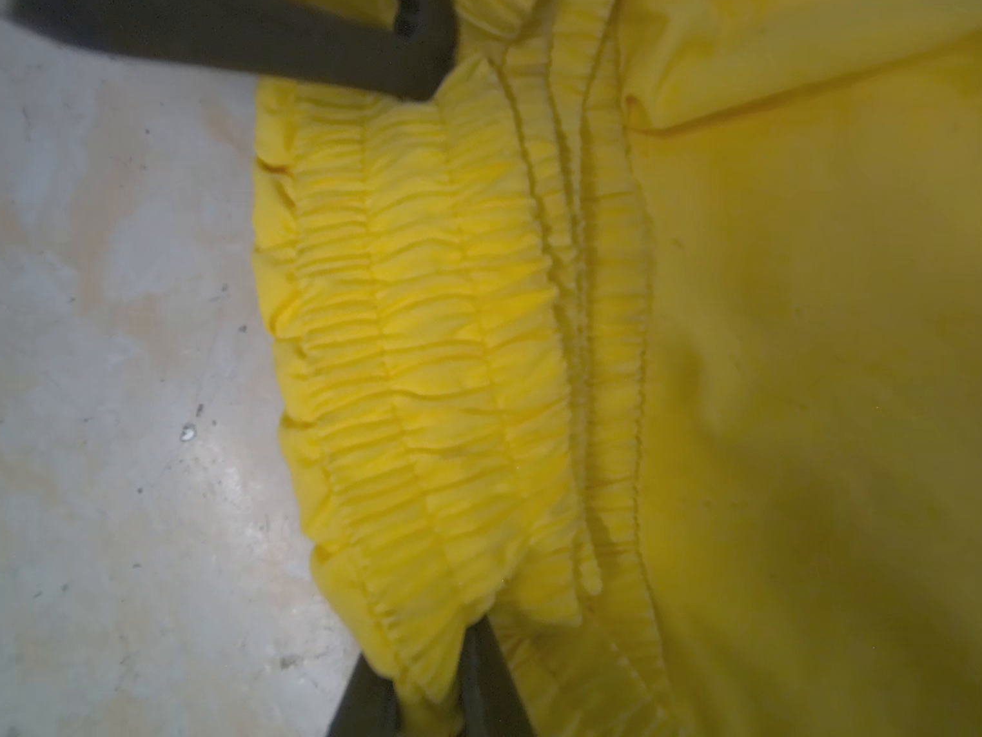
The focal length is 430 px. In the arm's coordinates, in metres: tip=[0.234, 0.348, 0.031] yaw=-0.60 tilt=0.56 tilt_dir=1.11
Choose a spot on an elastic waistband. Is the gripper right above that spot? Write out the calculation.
Elastic waistband: pixel (422, 297)
Spot straight below the gripper: (454, 617)
Error right in the image ≈ -0.005 m
Error up in the image ≈ 0.061 m
Image right, in the arm's axes = (cos(yaw), sin(yaw)) = (cos(-0.60), sin(-0.60)) = (0.825, -0.565)
Image up, in the arm's axes = (-sin(yaw), cos(yaw)) = (0.565, 0.825)
Move = error right * image right + error up * image up = -0.005 * (0.825, -0.565) + 0.061 * (0.565, 0.825) = (0.030, 0.053) m
Target = tip + move = (0.234, 0.348) + (0.030, 0.053) = (0.264, 0.401) m
Length of the move = sqrt(0.030^2 + 0.053^2) = 0.061 m
Lined up (within 0.02 m)? 0.061 >= 0.02, so no
